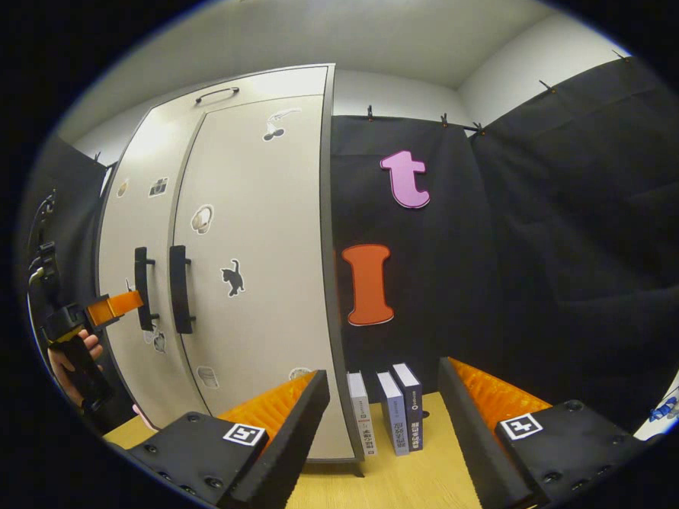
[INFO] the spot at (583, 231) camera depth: 17.3 in
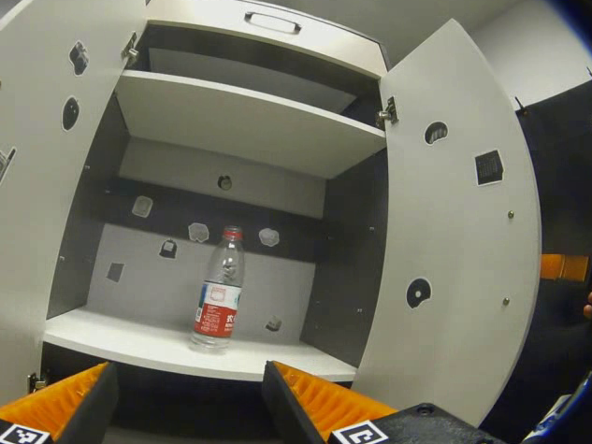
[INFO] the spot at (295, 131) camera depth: 20.7 in
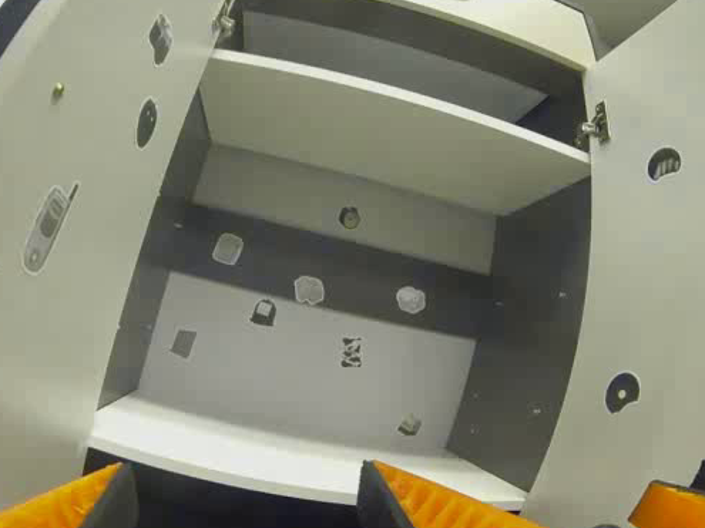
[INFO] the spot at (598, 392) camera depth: 15.3 in
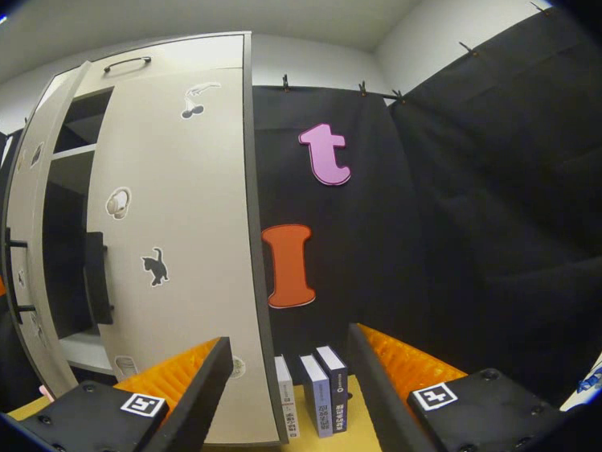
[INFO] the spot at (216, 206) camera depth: 12.8 in
